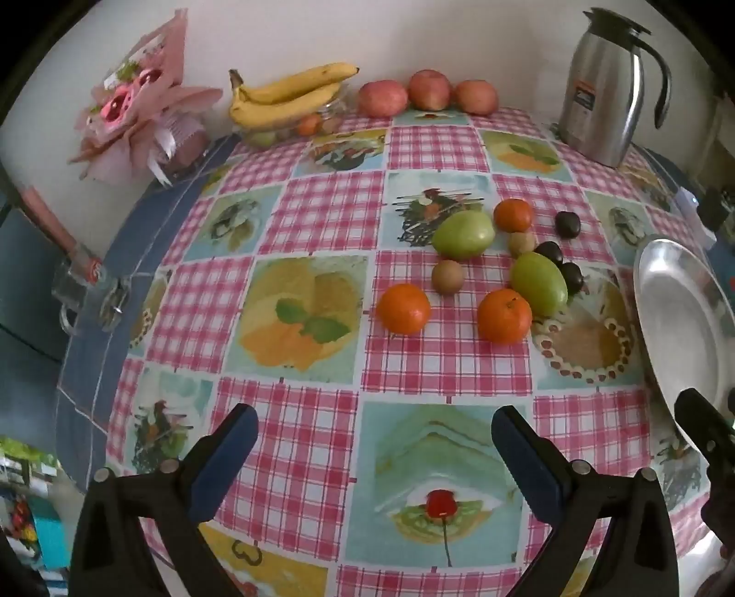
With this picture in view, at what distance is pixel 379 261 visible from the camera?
238mm

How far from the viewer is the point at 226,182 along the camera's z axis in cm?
34.4

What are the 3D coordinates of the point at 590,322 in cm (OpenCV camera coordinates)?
(18.3, -0.1, 18.5)

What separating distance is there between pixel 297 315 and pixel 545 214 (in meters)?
0.265

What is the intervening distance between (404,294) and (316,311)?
77 mm

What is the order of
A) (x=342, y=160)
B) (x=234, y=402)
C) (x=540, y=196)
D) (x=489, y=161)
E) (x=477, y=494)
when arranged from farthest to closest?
(x=342, y=160) > (x=489, y=161) > (x=540, y=196) > (x=234, y=402) > (x=477, y=494)

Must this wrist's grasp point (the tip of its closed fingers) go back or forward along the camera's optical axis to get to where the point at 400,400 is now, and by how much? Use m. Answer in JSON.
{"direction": "forward", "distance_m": 0.055}

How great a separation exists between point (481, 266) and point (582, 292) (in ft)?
0.323

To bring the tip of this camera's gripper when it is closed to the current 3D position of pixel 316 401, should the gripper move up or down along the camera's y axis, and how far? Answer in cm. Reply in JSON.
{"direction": "down", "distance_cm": 2.0}

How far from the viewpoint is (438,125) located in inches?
13.02

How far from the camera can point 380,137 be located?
32.9 cm

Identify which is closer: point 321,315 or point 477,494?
point 477,494

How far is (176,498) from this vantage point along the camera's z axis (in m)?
0.049

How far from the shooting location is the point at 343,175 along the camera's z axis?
300 mm

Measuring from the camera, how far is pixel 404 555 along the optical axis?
13.6 cm

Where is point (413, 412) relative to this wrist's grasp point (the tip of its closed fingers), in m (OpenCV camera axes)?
(0.027, 0.024, 0.050)

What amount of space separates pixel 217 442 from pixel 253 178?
370 millimetres

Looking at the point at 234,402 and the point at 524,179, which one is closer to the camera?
the point at 234,402

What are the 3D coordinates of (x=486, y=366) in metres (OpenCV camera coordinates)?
(0.080, 0.031, 0.186)

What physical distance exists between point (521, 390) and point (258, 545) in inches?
8.72

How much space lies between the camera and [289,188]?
306mm

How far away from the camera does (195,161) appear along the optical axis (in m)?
0.407

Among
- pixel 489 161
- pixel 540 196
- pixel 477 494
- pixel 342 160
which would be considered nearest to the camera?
pixel 477 494

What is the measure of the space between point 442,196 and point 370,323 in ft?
0.521

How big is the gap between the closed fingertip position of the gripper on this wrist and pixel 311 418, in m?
0.078

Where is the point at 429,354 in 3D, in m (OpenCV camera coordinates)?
(0.041, 0.022, 0.197)

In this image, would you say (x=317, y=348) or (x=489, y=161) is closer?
(x=317, y=348)
